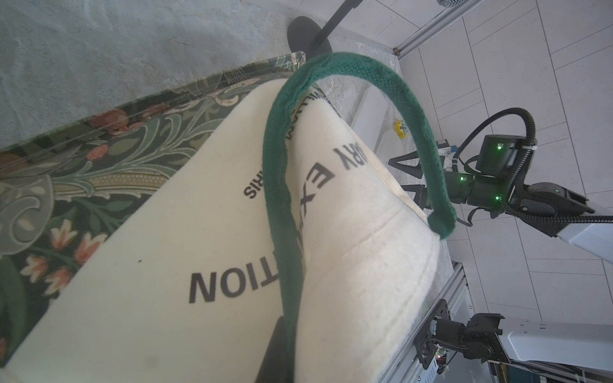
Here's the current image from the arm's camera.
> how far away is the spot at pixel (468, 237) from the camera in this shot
76.8 cm
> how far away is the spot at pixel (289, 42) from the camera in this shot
41.5 cm
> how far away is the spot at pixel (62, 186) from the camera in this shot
15.8 cm
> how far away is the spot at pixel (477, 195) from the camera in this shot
42.3 cm
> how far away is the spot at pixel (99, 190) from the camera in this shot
16.4 cm
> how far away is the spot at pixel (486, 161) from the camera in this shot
40.6 cm
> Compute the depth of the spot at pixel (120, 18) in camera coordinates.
25.2 cm
